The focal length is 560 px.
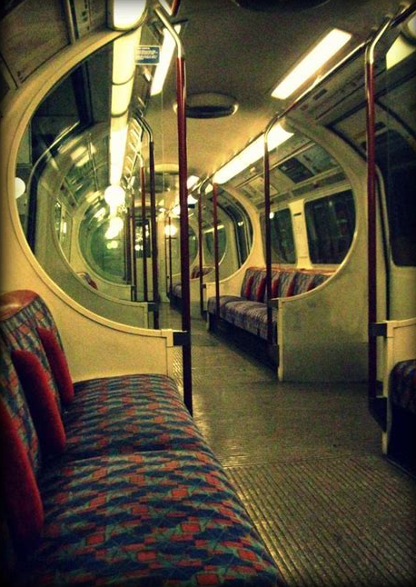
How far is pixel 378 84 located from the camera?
16.5ft

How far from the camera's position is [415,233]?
17.3 feet

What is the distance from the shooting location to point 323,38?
4.49m

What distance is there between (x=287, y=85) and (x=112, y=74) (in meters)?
1.97

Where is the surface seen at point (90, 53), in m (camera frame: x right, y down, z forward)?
(-0.69, -1.42, 3.30)

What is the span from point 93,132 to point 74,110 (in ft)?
2.26

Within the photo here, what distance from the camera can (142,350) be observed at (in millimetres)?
3594

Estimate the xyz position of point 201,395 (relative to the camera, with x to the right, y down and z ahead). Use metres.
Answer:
(-0.07, 0.99, 5.43)

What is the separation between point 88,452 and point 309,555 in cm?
104

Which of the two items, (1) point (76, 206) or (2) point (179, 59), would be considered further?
(1) point (76, 206)

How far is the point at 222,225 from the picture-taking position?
15466 mm

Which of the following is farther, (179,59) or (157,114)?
(157,114)

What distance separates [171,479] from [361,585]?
3.03ft

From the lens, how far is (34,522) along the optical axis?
1.53m

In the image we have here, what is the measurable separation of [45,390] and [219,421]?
2.60 m

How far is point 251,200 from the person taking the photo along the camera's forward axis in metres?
11.2

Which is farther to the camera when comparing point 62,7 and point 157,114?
point 157,114

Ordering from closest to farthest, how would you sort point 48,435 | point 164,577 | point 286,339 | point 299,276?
point 164,577, point 48,435, point 286,339, point 299,276

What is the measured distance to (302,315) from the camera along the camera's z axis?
19.4 feet

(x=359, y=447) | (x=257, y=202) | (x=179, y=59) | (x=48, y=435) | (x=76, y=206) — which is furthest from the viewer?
(x=76, y=206)

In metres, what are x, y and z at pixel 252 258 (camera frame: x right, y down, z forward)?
(0.82, -0.63, 10.16)

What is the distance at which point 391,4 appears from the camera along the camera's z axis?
12.6 feet

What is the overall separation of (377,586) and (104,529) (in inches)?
48.1
